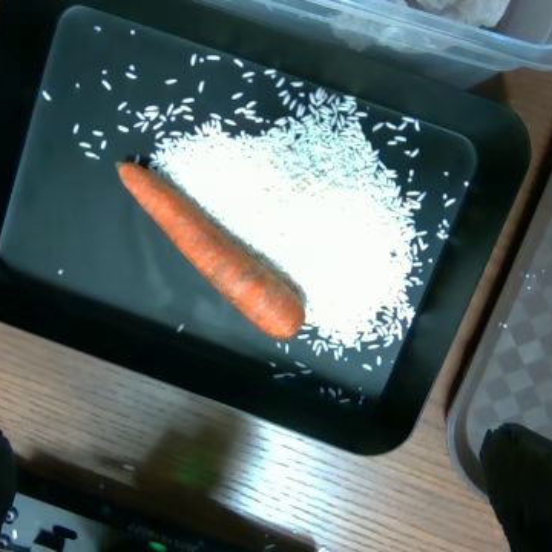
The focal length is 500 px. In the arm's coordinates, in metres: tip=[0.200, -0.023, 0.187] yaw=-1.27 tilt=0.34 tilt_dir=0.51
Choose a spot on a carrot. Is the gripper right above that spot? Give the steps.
Carrot: pixel (256, 290)
Going straight down, the gripper lands at: (266, 300)
Gap right in the image: about -0.006 m
Gap up in the image: about 0.006 m
Image right, in the arm's axes = (cos(yaw), sin(yaw)) = (cos(-1.27), sin(-1.27)) = (0.296, -0.955)
Image up, in the arm's axes = (-sin(yaw), cos(yaw)) = (0.955, 0.296)
Move = gap right * image right + gap up * image up = -0.006 * (0.296, -0.955) + 0.006 * (0.955, 0.296) = (0.004, 0.008) m
New position = tip + move = (0.200, -0.023) + (0.004, 0.008) = (0.204, -0.015) m
Distance to move = sqrt(0.004^2 + 0.008^2) = 0.009 m
Lined up (within 0.02 m)? 0.009 < 0.02, so yes
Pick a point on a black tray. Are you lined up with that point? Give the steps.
Black tray: pixel (0, 278)
Going straight down, the gripper lands at: (266, 300)
Gap right in the image: about -0.163 m
Gap up in the image: about 0.007 m
Image right, in the arm's axes = (cos(yaw), sin(yaw)) = (cos(-1.27), sin(-1.27)) = (0.296, -0.955)
Image up, in the arm's axes = (-sin(yaw), cos(yaw)) = (0.955, 0.296)
Move = gap right * image right + gap up * image up = -0.163 * (0.296, -0.955) + 0.007 * (0.955, 0.296) = (-0.042, 0.158) m
New position = tip + move = (0.200, -0.023) + (-0.042, 0.158) = (0.158, 0.135) m
Distance to move = sqrt((-0.042)^2 + 0.158^2) = 0.163 m
Lined up (within 0.02 m)? 0.163 >= 0.02, so no
